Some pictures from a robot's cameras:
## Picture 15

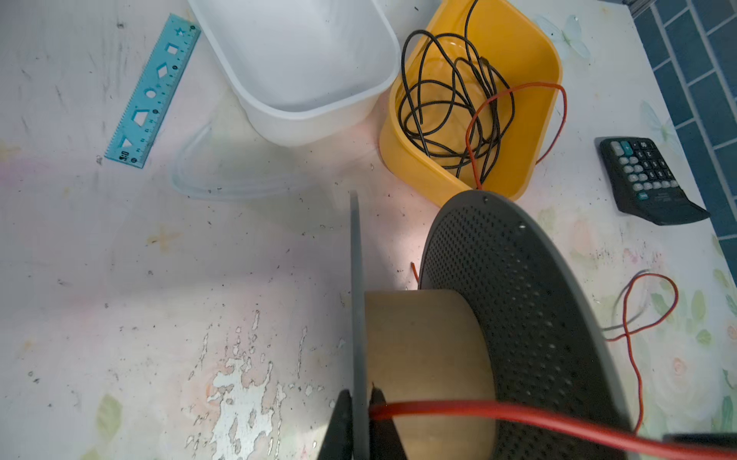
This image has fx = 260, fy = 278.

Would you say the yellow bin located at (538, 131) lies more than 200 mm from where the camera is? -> yes
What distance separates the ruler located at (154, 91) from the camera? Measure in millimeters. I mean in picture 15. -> 250 mm
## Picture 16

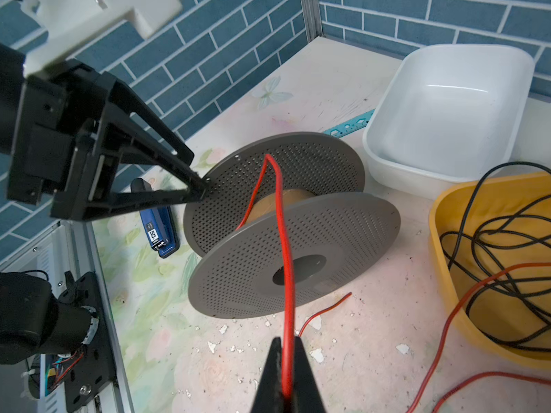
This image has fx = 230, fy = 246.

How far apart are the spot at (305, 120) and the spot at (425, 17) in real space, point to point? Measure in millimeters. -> 281 mm
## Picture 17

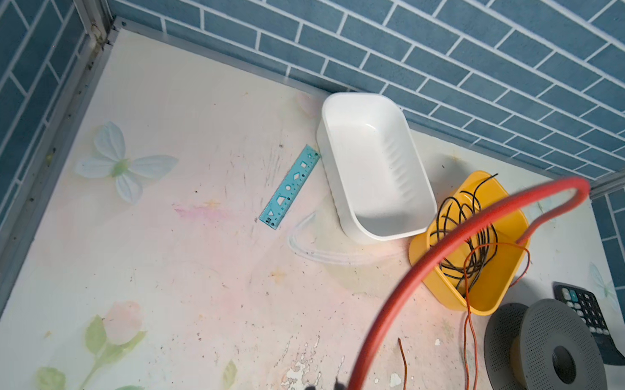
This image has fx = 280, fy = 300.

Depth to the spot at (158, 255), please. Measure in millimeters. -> 373 mm
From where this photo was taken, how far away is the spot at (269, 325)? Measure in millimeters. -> 376 mm
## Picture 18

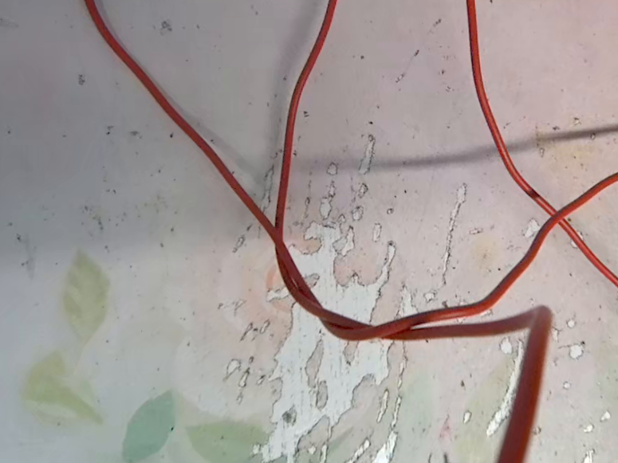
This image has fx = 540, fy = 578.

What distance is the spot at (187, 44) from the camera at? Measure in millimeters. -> 236 mm
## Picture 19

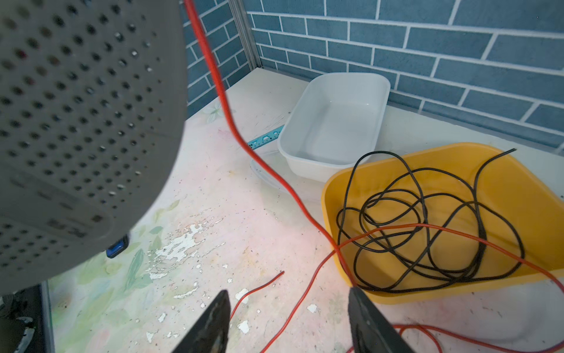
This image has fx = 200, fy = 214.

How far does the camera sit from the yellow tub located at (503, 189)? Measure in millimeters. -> 256 mm
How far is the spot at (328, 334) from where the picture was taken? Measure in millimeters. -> 242 mm
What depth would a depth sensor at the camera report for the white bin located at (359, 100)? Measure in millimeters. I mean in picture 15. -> 231 mm
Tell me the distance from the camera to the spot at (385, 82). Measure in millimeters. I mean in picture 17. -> 583 mm
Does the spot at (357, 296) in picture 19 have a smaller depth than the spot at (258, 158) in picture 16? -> yes
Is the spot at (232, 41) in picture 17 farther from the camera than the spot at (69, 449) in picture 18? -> yes
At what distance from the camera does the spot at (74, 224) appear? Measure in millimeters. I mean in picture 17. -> 361 mm
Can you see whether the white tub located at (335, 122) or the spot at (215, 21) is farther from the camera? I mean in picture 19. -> the spot at (215, 21)
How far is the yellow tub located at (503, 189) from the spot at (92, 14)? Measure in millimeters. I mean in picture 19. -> 409 mm
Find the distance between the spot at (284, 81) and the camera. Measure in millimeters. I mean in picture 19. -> 592 mm
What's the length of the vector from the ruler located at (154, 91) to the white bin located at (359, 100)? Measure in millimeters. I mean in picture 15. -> 200 mm
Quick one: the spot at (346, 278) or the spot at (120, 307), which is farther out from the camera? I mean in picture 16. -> the spot at (120, 307)
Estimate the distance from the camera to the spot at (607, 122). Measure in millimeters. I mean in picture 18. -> 234 mm
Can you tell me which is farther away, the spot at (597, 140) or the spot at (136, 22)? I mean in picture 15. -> the spot at (597, 140)
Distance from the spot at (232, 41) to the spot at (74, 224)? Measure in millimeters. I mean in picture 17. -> 371 mm
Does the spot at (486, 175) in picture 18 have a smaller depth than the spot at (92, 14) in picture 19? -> no
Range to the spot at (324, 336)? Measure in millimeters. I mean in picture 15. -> 250 mm
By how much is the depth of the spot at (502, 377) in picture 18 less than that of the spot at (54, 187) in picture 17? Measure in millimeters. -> 139 mm
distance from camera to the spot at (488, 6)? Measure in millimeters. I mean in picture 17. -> 450 mm
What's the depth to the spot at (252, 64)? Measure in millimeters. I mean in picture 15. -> 279 mm
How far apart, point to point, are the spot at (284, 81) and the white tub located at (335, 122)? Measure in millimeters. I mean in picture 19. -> 246 mm
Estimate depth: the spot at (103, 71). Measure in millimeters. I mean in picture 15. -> 243 mm
